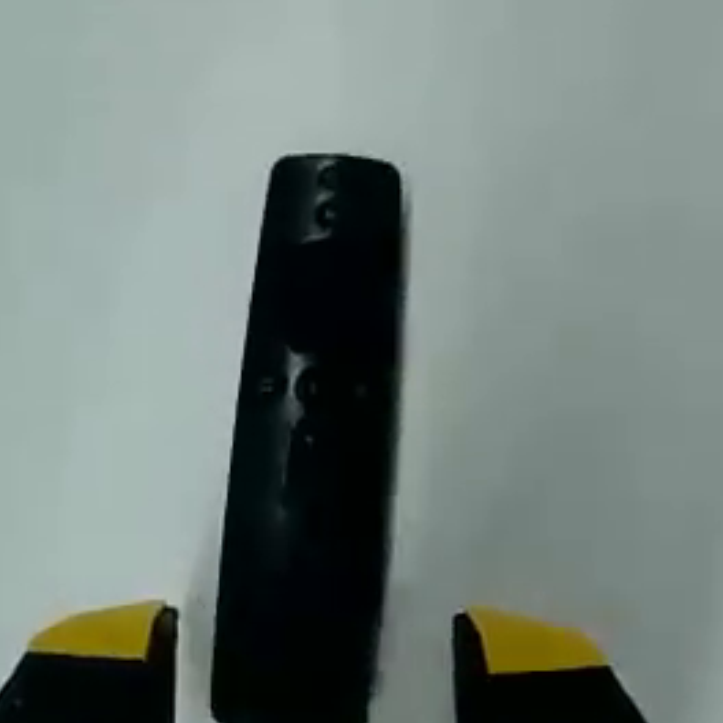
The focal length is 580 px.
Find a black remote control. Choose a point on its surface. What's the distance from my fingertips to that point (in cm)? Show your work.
Where the fingertips would meet: pixel (309, 544), depth ≈ 12.4 cm
Black remote control: pixel (310, 442), depth ≈ 12.8 cm
Ahead = object depth - fingertip depth = 12.8 - 12.4 = 0.4 cm
Right of the fingertips ≈ 0.0 cm
Down from the fingertips ≈ -2.3 cm
Total distance = √(ahead² + right² + down²) = √(0.4² + 0.0² + (-2.3)²) = 2.3 cm
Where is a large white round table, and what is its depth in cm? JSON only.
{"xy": [675, 250], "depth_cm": 16.6}
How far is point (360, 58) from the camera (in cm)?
19.1
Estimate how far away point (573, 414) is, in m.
0.15
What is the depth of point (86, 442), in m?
0.15
